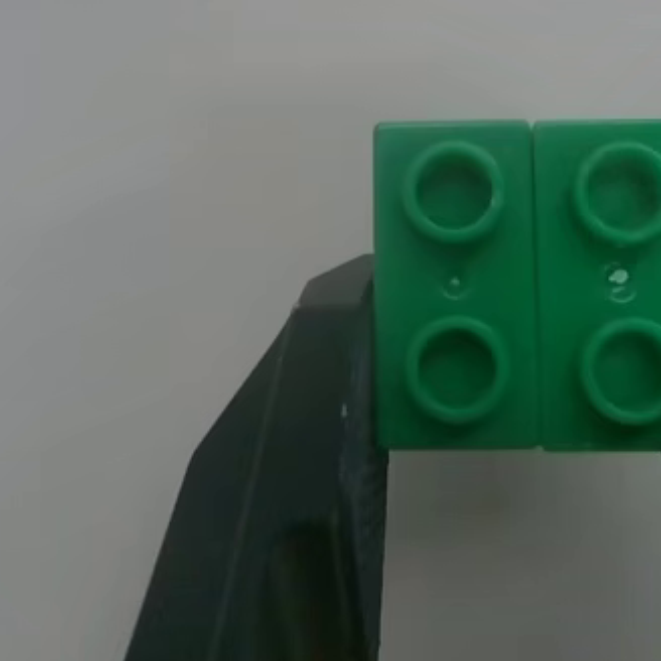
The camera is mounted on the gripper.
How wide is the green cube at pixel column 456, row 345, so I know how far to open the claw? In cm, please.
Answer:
Maybe 1.6 cm.
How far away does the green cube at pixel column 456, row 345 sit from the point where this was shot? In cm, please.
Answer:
It's about 7.8 cm away.
